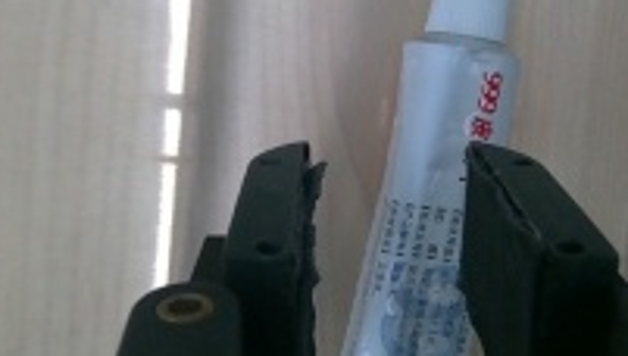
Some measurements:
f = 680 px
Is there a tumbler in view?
No
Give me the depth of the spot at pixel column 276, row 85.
14.0 cm
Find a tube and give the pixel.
column 417, row 257
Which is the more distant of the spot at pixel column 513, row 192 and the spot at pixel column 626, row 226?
The spot at pixel column 626, row 226
